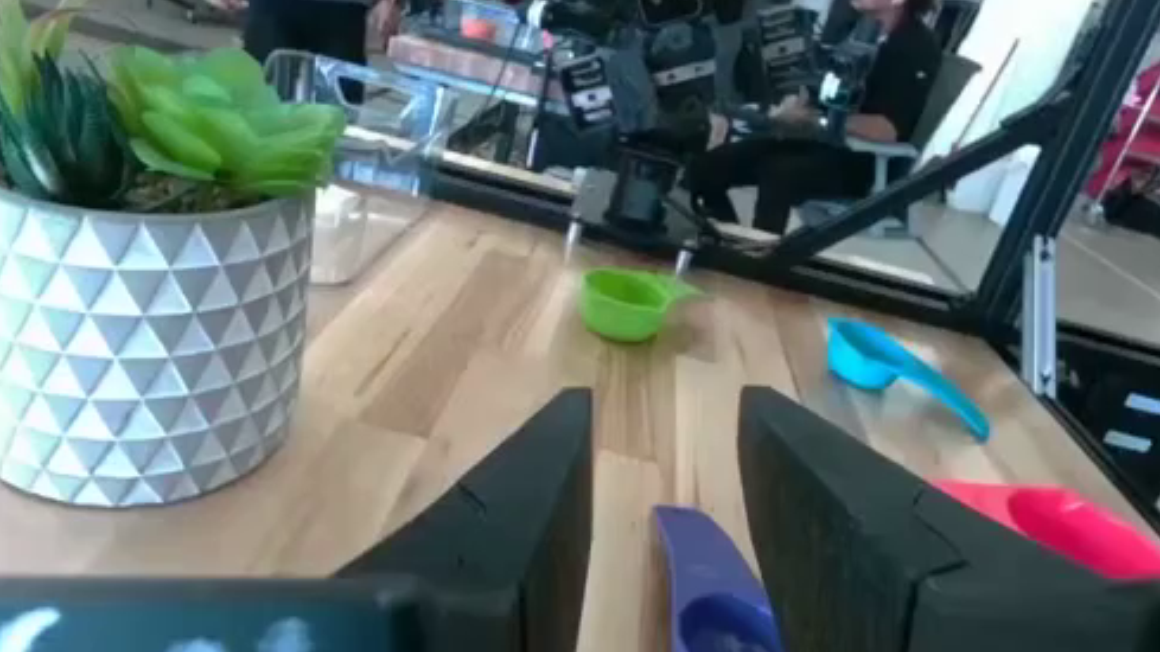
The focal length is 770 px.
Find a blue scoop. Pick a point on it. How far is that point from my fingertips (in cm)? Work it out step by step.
Where the fingertips would meet: pixel (676, 425), depth ≈ 11.0 cm
Blue scoop: pixel (871, 359), depth ≈ 56.3 cm
Ahead = object depth - fingertip depth = 56.3 - 11.0 = 45.3 cm
Right of the fingertips ≈ 18.5 cm
Down from the fingertips ≈ 3.1 cm
Distance = sqrt(ahead^2 + right^2 + down^2) = sqrt(45.3^2 + 18.5^2 + 3.1^2) = 49.0 cm
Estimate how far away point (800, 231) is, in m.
0.741
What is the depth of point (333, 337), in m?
0.466
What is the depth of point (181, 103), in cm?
27.0
